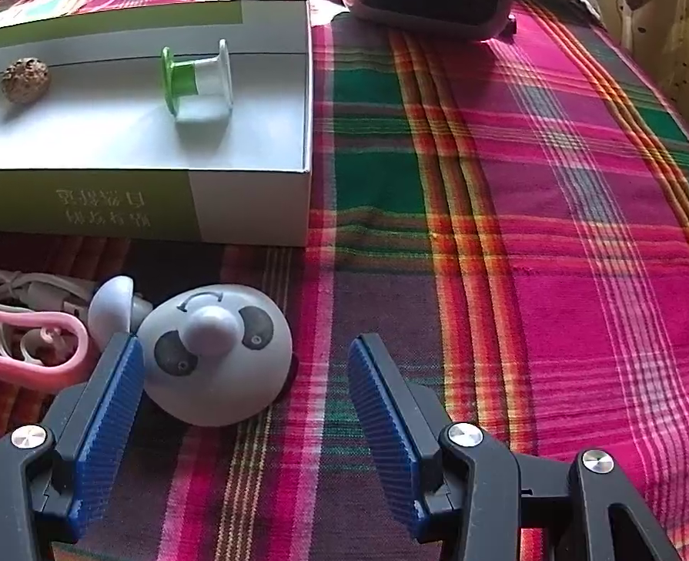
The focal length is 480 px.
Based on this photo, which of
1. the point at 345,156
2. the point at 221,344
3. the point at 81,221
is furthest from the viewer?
the point at 345,156

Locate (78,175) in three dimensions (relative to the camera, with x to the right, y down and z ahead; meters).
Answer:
(-0.085, -0.033, 0.132)

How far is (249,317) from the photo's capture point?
0.424 ft

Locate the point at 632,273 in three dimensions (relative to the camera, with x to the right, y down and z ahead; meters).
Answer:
(0.124, 0.001, 0.175)

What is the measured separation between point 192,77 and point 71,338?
0.411 ft

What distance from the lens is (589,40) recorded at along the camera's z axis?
0.322 meters

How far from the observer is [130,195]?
0.141 m

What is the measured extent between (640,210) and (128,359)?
225mm

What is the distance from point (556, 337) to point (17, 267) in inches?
7.90

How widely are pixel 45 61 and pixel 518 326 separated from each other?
29.7cm

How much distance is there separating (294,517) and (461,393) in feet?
0.201

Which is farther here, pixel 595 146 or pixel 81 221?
pixel 595 146

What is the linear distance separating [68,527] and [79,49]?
27.2 centimetres

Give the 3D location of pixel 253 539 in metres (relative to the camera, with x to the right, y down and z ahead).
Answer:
(-0.020, 0.069, 0.111)

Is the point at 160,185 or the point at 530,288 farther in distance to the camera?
the point at 530,288

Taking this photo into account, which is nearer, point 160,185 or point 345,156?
point 160,185

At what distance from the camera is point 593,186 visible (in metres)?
0.206

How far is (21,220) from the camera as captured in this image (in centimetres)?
14.9

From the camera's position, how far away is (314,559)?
10.9 centimetres

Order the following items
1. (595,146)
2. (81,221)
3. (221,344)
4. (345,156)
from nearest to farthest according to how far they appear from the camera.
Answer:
(221,344) → (81,221) → (345,156) → (595,146)

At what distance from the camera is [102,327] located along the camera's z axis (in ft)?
0.400

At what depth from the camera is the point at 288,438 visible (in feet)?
0.423

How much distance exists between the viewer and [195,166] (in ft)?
0.614
